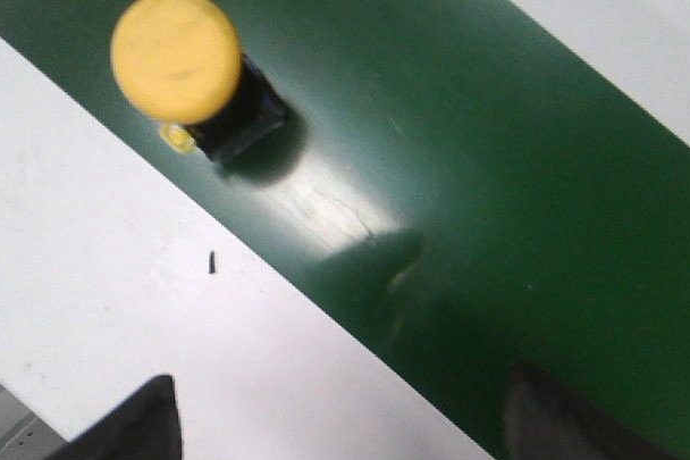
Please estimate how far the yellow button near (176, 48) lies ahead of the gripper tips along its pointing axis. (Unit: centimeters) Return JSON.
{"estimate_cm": 4.7}
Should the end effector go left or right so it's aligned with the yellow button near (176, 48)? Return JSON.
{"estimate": "left"}
